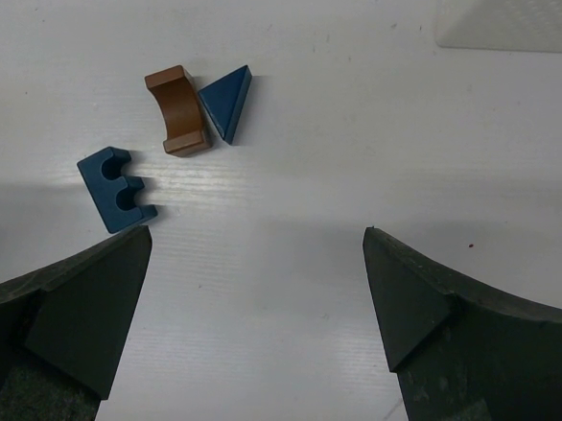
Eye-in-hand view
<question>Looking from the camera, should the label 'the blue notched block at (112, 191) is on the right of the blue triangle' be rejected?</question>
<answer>Yes.</answer>
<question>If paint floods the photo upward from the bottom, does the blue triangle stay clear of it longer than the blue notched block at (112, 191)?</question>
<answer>Yes.</answer>
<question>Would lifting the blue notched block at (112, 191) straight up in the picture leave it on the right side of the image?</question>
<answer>No.</answer>
